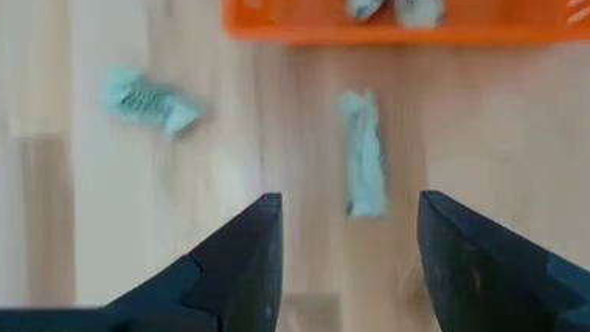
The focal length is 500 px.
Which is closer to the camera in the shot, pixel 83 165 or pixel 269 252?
pixel 269 252

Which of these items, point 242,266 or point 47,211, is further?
point 47,211

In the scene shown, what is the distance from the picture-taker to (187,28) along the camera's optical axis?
24.9cm

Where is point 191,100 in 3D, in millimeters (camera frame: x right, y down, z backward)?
(-51, -33, -248)

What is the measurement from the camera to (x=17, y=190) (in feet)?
0.867

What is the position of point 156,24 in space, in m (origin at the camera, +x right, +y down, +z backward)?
(-0.070, -0.072, -0.252)

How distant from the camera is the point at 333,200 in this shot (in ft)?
0.772

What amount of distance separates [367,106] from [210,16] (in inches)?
3.62

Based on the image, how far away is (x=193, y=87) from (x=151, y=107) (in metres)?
0.022

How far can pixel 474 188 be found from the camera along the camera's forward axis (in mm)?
224

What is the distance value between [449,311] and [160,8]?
216 mm

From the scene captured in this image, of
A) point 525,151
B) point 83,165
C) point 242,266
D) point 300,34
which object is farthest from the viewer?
point 83,165

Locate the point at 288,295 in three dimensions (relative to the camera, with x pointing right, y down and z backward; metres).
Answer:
(-0.003, 0.060, -0.239)

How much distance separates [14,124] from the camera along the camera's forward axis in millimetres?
265

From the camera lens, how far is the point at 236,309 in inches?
2.55

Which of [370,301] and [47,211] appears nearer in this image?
[370,301]

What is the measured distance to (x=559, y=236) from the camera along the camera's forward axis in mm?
218

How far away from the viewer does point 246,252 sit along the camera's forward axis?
0.077 m

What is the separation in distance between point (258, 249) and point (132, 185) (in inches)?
7.50

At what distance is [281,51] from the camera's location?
0.789ft

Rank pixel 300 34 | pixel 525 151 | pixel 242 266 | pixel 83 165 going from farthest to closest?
1. pixel 83 165
2. pixel 525 151
3. pixel 300 34
4. pixel 242 266

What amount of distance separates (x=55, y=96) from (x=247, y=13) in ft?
0.417

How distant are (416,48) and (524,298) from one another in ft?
0.593
